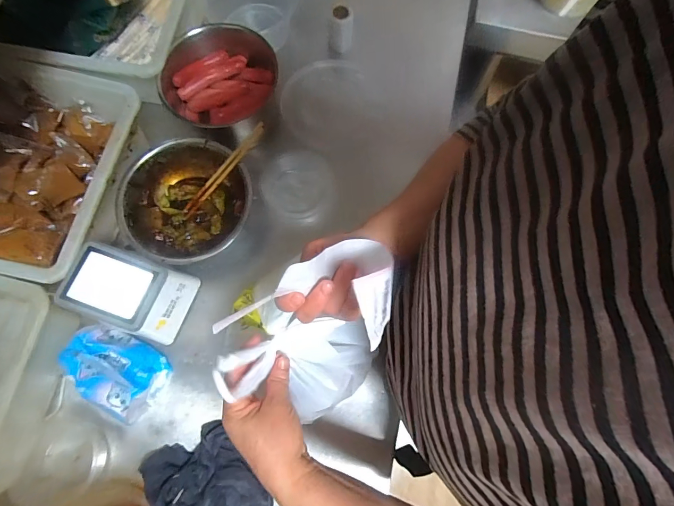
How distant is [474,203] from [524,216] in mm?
43

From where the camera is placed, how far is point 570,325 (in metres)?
0.184

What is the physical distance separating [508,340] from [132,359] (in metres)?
0.472

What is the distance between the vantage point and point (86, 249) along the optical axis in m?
0.450

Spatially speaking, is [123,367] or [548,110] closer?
[548,110]

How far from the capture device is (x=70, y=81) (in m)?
0.520

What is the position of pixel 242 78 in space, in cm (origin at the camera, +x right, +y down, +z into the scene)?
(-15.5, -28.7, 60.7)

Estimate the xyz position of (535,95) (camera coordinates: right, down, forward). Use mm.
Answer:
(126, -100, 235)

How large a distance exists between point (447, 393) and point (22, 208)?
1.882 ft

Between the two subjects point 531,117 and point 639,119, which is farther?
point 531,117

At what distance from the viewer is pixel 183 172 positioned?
0.571 meters

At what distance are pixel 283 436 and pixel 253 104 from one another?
1.608ft

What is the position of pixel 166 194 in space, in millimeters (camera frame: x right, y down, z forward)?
(-262, -90, 568)

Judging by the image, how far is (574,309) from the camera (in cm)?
18.5

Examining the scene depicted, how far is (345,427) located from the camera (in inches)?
20.07

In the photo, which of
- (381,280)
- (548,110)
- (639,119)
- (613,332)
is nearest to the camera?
(613,332)

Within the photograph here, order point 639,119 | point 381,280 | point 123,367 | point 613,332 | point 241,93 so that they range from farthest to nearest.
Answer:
point 241,93
point 123,367
point 381,280
point 639,119
point 613,332

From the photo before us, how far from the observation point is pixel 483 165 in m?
0.273

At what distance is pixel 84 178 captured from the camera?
559 mm

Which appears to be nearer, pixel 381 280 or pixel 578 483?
pixel 578 483

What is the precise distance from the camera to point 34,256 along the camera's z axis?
0.454m

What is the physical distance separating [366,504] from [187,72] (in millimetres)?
611

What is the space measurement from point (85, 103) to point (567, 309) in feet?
2.108
